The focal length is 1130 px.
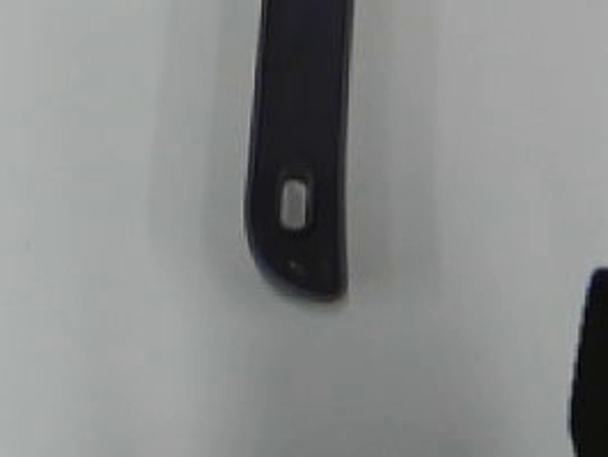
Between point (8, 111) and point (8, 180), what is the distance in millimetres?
22

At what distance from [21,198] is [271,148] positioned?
0.08 metres

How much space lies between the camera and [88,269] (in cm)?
33.0

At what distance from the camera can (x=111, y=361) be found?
1.060 ft

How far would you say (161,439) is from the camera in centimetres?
31.8

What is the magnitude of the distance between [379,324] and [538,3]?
115 millimetres

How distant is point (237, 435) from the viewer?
319 millimetres

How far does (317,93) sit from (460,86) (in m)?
0.04

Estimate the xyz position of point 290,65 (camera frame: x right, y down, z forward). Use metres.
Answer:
(-0.004, -0.050, 0.346)

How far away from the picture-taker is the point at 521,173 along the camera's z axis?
345 mm

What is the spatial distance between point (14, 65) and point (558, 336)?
0.18 meters

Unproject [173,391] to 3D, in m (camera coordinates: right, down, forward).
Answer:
(-0.036, 0.045, 0.322)

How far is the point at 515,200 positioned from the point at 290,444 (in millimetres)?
96

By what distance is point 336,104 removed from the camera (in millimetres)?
343

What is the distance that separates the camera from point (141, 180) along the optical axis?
1.110 feet

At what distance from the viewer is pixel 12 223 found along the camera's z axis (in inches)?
13.11

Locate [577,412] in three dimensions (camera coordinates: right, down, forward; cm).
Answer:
(2.9, 1.9, 13.1)

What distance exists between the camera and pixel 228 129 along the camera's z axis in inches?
13.55
